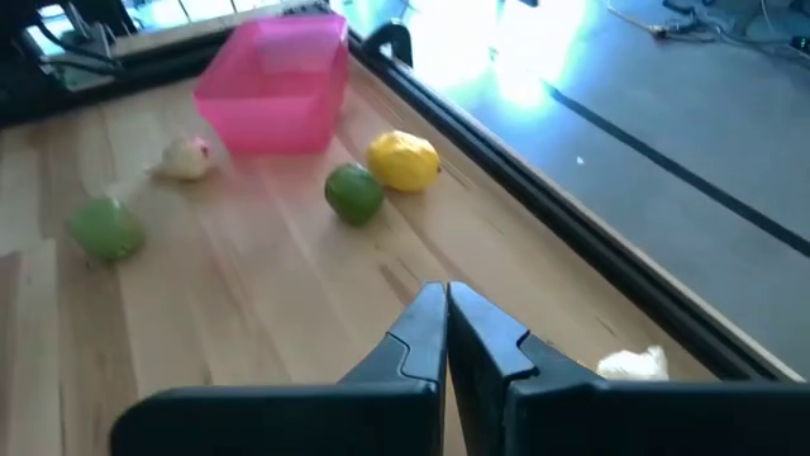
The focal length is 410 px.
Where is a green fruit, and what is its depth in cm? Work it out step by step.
Pixel: (356, 194)
Edges: (332, 172), (374, 214)
Apparent span = √((374 − 332)² + (214 − 172)²) = 59 px
Real span ≈ 4.9 cm
Distance from the camera = focal length × real span ÷ apparent span = 410 × 4.9 ÷ 59 = 34.1 cm
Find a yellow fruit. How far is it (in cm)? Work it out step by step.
Pixel: (403, 164)
Edges: (367, 150), (437, 173)
Apparent span = √((437 − 367)² + (173 − 150)²) = 74 px
Real span ≈ 6.4 cm
Distance from the camera = focal length × real span ÷ apparent span = 410 × 6.4 ÷ 74 = 35.5 cm
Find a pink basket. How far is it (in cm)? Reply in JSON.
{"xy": [271, 84], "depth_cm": 49.9}
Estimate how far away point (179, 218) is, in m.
0.364
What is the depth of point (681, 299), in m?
0.280
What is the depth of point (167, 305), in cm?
30.5
